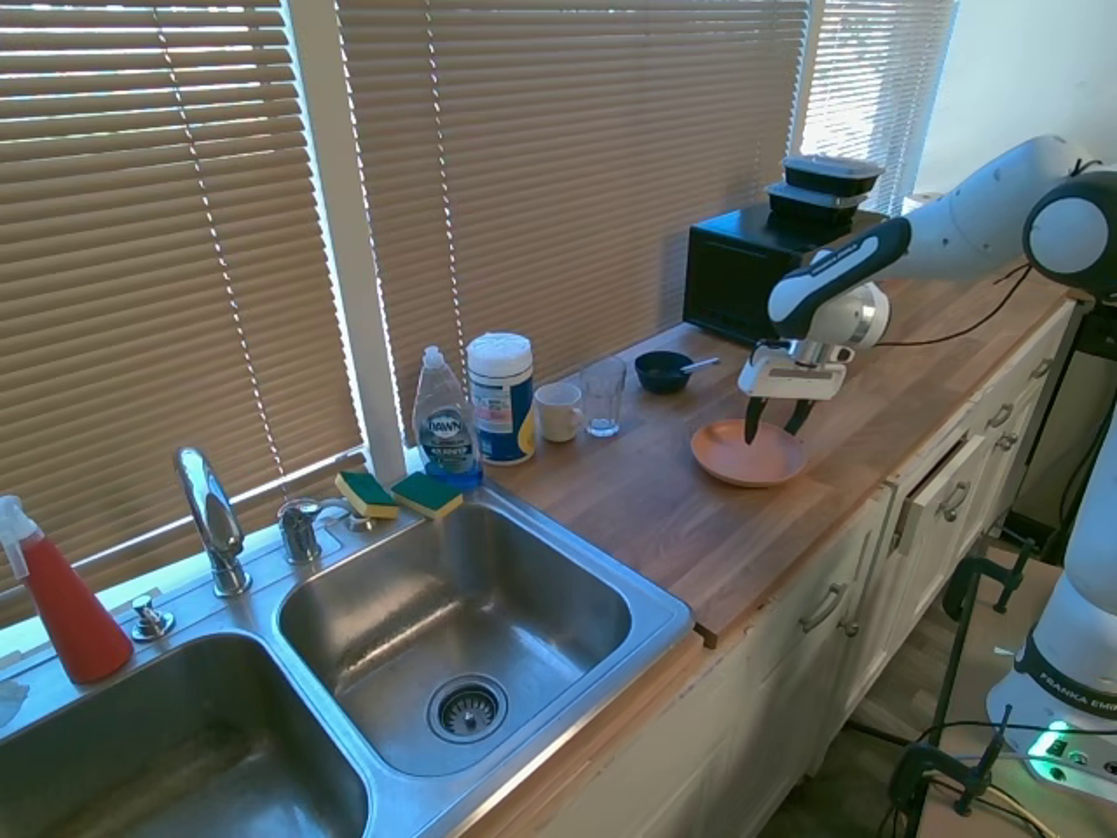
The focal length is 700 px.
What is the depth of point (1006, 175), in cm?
73.5
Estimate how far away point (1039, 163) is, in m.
0.711
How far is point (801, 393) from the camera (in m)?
1.193
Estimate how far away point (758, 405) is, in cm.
118.0
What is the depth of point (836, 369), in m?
1.192
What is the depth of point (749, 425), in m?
1.208
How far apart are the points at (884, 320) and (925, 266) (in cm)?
17.7
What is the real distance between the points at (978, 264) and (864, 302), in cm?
20.0
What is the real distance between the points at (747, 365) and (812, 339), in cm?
13.8
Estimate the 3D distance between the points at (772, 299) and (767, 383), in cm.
17.5
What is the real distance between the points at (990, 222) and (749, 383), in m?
0.439
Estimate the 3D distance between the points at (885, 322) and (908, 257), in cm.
18.4
